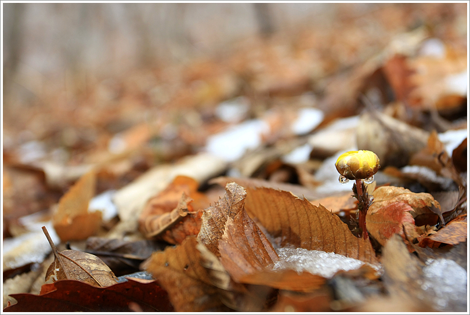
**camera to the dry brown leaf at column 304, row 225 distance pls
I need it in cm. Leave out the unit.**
15.2

